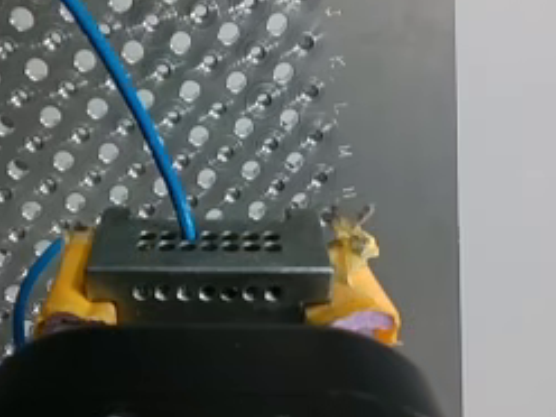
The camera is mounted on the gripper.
| viewer distance to point x=294, y=106 | 32.0 cm |
| point x=420, y=66 vs point x=314, y=409 nearer | Point x=314, y=409 |
| point x=180, y=102 camera distance | 31.1 cm |
